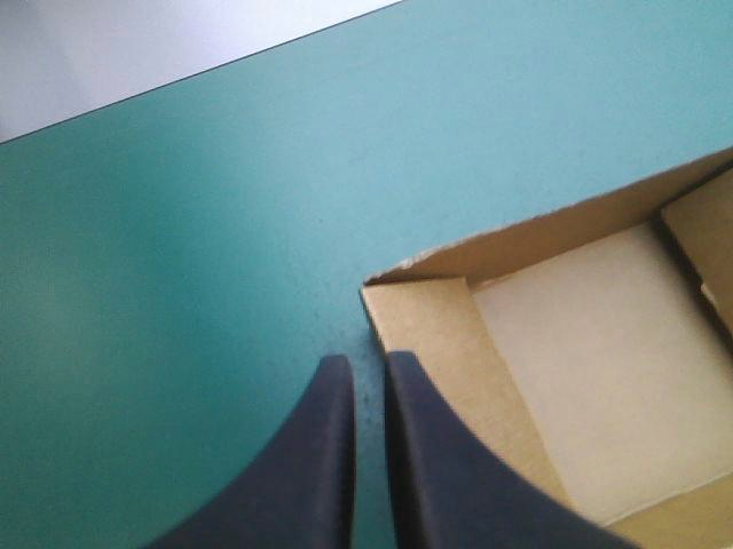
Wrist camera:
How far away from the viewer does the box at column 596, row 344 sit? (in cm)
It's about 37.1 cm away.
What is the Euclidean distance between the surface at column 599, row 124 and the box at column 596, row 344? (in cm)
17.6 cm or so.
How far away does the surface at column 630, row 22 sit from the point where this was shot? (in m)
It's 0.474 m away.
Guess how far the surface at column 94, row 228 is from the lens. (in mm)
425 mm from the camera.
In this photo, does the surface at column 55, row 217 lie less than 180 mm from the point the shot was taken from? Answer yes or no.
No
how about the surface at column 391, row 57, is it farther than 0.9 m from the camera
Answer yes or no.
No
